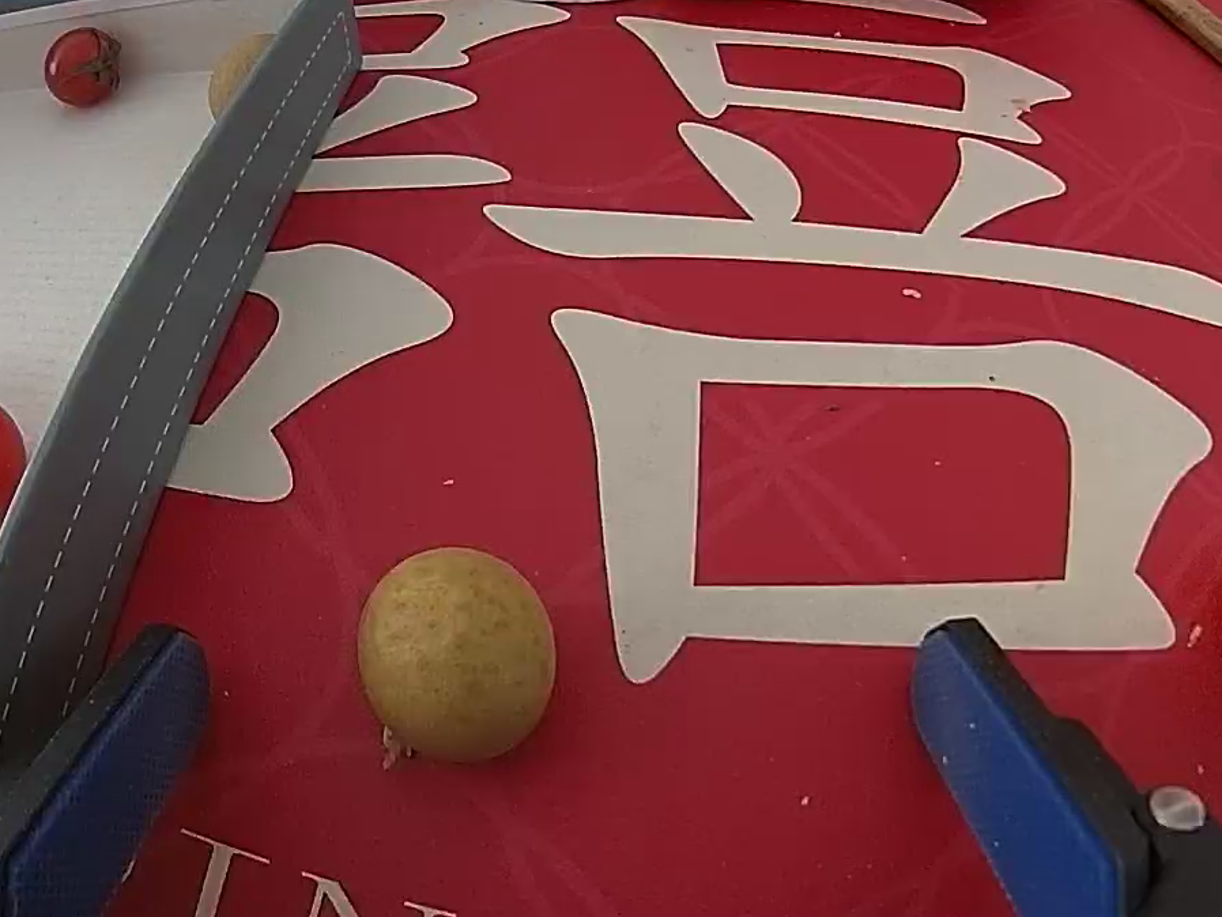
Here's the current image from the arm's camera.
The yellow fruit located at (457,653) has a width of 25 millimeters.
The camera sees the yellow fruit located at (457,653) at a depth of 97 millimeters.
